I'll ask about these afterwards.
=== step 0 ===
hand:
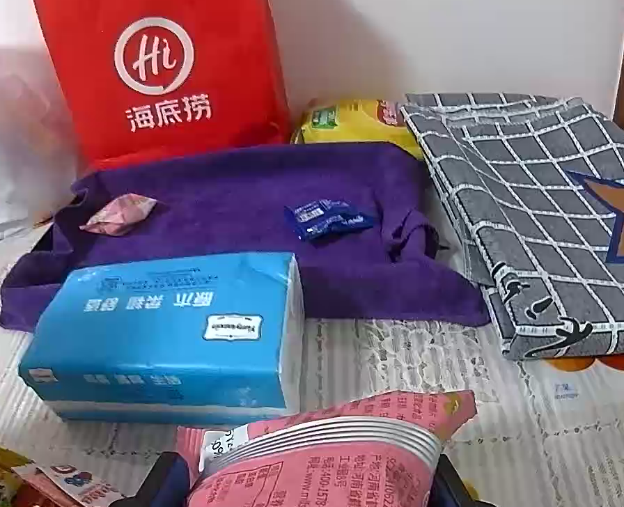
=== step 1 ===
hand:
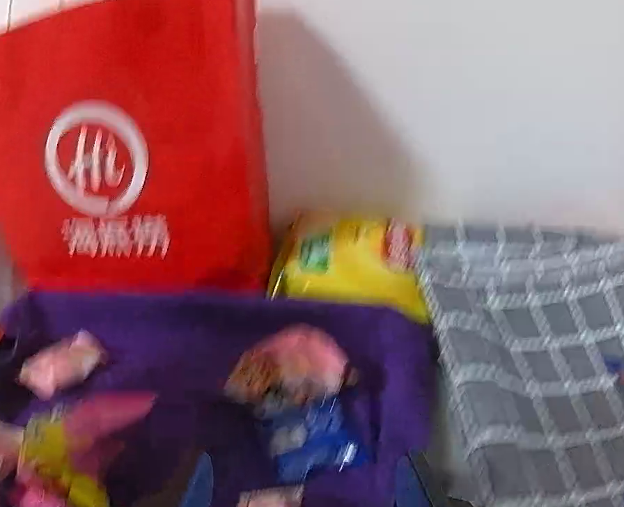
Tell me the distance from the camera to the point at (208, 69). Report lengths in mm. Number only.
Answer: 234
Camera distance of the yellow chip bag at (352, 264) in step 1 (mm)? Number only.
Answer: 355
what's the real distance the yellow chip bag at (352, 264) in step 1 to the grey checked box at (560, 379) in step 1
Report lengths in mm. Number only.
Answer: 191
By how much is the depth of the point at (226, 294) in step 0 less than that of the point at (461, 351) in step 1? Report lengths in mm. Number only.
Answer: 42
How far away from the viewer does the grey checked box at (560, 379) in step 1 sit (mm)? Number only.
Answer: 274
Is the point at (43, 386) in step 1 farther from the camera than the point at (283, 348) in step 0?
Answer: Yes
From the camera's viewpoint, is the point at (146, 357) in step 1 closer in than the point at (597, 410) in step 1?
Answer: No
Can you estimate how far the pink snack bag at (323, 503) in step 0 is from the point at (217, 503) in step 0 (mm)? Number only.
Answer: 25
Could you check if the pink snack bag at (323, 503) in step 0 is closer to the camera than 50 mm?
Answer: No
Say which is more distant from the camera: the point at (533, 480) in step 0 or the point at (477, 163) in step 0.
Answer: point at (477, 163) in step 0
